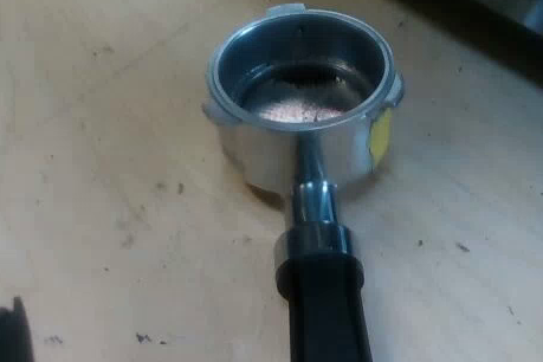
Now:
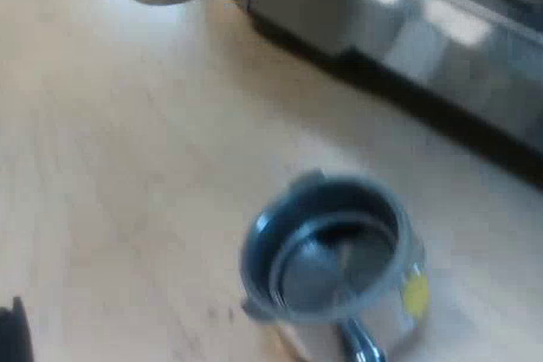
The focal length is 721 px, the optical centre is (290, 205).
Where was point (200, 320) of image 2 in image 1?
[147, 191]
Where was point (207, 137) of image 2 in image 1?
[163, 13]
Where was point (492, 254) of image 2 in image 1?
[461, 135]
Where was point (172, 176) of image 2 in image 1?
[123, 50]
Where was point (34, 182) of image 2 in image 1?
out of view
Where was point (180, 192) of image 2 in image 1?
[131, 65]
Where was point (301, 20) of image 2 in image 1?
out of view
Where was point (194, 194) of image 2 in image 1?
[146, 68]
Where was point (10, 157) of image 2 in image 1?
out of view
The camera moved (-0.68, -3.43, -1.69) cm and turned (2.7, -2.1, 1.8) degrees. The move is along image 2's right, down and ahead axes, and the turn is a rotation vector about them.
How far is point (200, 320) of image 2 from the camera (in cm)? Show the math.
In image 1: (147, 191)
Lens distortion: small
With the camera's turn undone = (147, 191) rotated by (-2.7, 2.1, -1.8) degrees = (174, 229)
Shift in y = 229 - 320 = -91 px
Pixels from centre = 229 - 205 = 24 px
Depth = (focal length × move down - pixels from centre × move ahead) / shift = (721 × (-3.43) - 24 × (-1.69)) / (-91) = (-2473.03 - (-40.56)) / (-91) = -2432.47 / (-91) = 26.7 cm
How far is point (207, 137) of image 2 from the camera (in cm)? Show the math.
In image 1: (163, 13)
Lens distortion: small
With the camera's turn undone = (163, 13) rotated by (-2.7, 2.1, -1.8) degrees = (186, 54)
Shift in y = 54 - 137 = -83 px
Pixels from centre = 54 - 205 = -151 px
Depth = (focal length × move down - pixels from centre × move ahead) / shift = (721 × (-3.43) - (-151) × (-1.69)) / (-83) = (-2473.03 - 255.19) / (-83) = -2728.22 / (-83) = 32.9 cm
